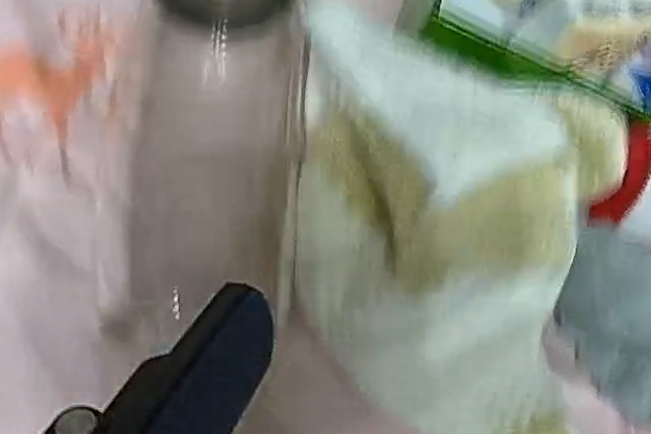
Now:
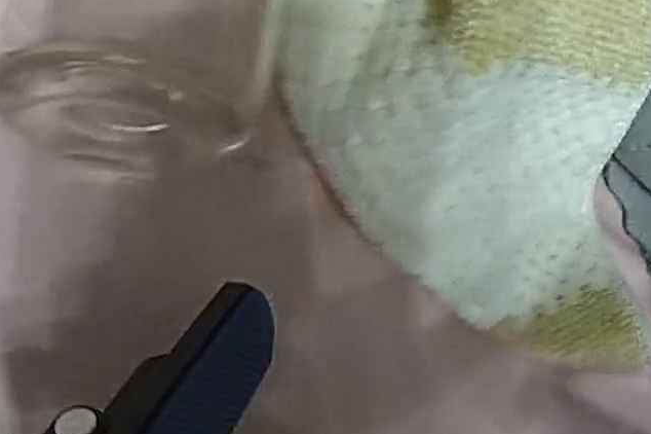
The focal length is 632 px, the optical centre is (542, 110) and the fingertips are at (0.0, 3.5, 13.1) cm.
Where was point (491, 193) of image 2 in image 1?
[451, 361]
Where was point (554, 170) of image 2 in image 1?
[499, 340]
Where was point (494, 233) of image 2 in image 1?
[458, 387]
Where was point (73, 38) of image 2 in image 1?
[152, 284]
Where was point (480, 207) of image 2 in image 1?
[444, 372]
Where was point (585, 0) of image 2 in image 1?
[498, 226]
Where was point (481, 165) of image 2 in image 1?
[439, 345]
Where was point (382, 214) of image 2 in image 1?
[375, 382]
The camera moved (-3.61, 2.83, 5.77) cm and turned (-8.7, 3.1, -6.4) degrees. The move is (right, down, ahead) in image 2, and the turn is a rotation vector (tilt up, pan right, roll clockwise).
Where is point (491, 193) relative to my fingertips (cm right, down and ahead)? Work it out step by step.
In image 1: (451, 361)
Lens distortion: too large to triangulate
Depth by eye ≈ 14.5 cm
Right of the camera = (x - centre x) × depth / focal length = (491 - 542) × 14.5 / 632 = -1.2 cm
Down from the camera = (y - centre y) × depth / focal length = (193 - 110) × 14.5 / 632 = 1.9 cm
Offset = (right, down, depth) - fingertips = (-1.2, 1.9, 14.5) - (0.0, 3.5, 13.1) = (-1.2, -1.6, 1.4) cm
Between the fingers? no
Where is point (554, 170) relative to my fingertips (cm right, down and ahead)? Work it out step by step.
In image 1: (499, 340)
Lens distortion: small
With the camera's turn undone = (499, 340) rotated by (8.7, -3.1, 6.4) degrees = (448, 230)
Disparity in x = 448 - 554 = -106 px
Pixels from centre = 448 - 542 = -94 px
Depth = (focal length × move right - pixels from centre × move ahead) / disparity = (632 × (-3.61) - (-94) × 5.77) / (-106) = (-2281.52 - (-542.38)) / (-106) = -1739.14 / (-106) = 16.4 cm
Right of the camera = (x - centre x) × depth / focal length = (554 - 542) × 16.4 / 632 = 0.3 cm
Down from the camera = (y - centre y) × depth / focal length = (170 - 110) × 16.4 / 632 = 1.6 cm
Offset = (right, down, depth) - fingertips = (0.3, 1.6, 16.4) - (0.0, 3.5, 13.1) = (0.3, -1.9, 3.3) cm
Between the fingers? no
